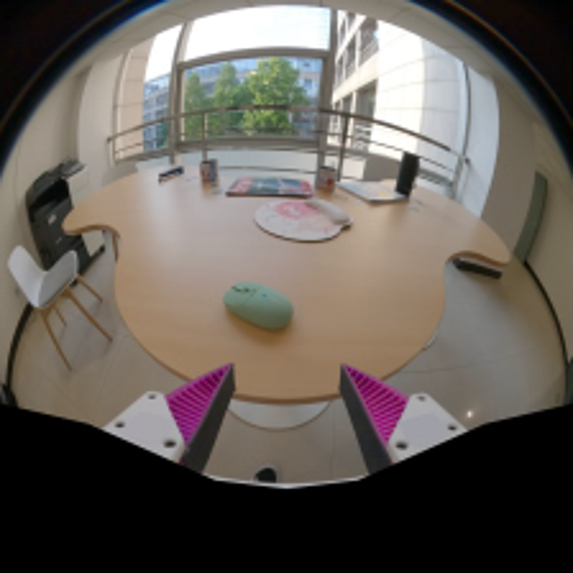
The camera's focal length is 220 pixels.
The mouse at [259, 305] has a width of 2 in.
